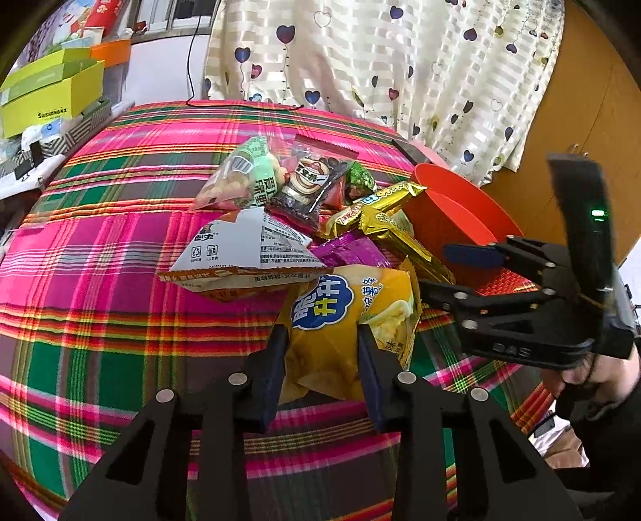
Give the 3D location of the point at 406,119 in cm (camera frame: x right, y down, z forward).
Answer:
(32.0, -54.5, 73.8)

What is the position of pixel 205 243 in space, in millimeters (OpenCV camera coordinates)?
(-62, -14, 124)

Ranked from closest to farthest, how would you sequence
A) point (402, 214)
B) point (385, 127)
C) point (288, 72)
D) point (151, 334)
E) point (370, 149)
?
point (151, 334) < point (402, 214) < point (370, 149) < point (288, 72) < point (385, 127)

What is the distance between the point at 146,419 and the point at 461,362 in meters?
0.219

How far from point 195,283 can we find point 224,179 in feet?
0.311

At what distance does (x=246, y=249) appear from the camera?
0.124 metres

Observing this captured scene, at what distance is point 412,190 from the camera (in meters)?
0.232

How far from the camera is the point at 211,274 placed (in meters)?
0.118

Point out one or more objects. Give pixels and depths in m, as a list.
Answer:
- yellow chip bag (349,317): 0.116 m

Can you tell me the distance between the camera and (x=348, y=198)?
26.6 cm

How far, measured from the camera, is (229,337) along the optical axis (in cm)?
14.5

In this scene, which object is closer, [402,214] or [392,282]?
[392,282]

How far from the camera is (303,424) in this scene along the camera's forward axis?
0.122 m

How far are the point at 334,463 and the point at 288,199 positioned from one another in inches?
8.20

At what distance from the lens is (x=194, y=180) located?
0.774ft

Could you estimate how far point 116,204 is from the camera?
18.3cm

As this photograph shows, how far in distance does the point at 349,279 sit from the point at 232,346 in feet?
0.273

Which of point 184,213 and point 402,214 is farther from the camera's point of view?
point 402,214
